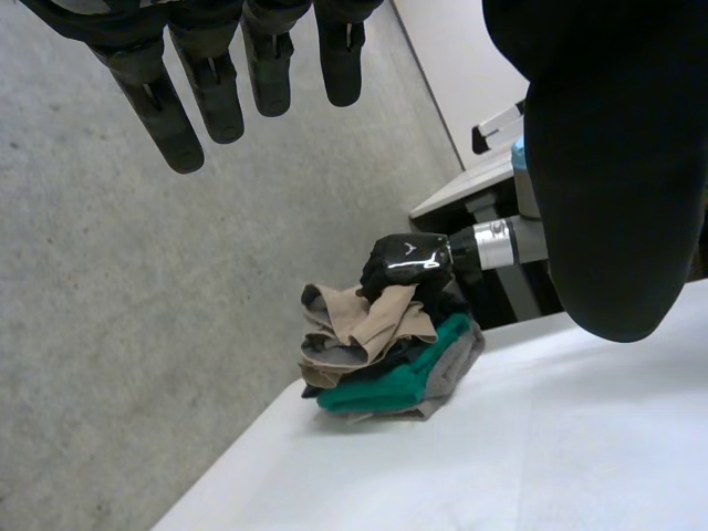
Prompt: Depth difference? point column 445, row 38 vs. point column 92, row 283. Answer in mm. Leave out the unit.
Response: 1643

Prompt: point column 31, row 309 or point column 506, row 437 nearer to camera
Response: point column 506, row 437

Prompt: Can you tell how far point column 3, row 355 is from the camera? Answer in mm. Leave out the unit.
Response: 557

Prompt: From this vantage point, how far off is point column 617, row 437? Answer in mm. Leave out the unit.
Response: 392

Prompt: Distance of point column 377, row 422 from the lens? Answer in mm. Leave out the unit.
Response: 614

